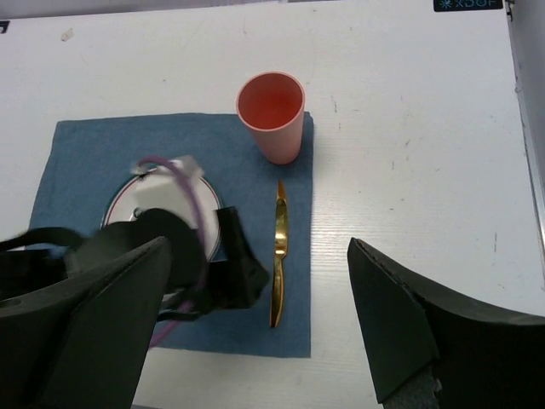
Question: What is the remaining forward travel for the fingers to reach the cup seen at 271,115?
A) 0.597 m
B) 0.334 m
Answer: B)

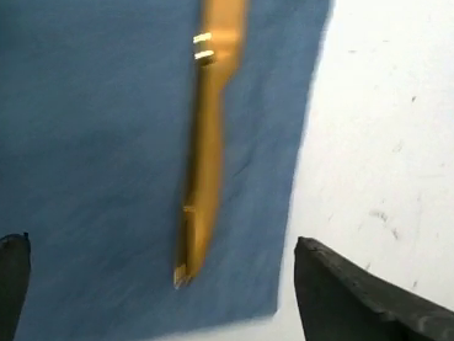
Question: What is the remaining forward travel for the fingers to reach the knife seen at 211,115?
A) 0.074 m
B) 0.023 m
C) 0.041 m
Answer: A)

